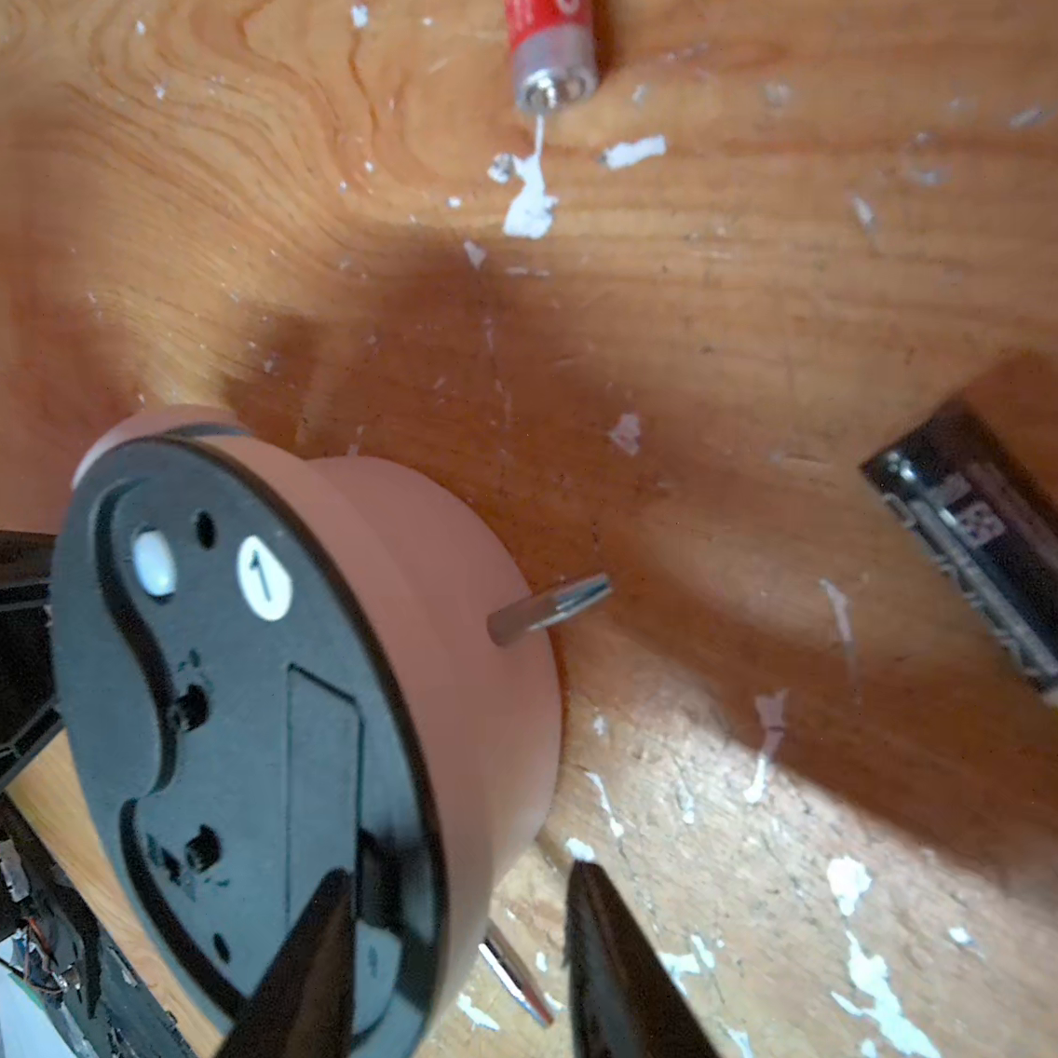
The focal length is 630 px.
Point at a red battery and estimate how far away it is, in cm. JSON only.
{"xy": [544, 72], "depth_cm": 9.8}
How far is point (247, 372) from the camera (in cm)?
17.6
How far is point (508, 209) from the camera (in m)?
0.12
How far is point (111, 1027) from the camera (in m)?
0.36
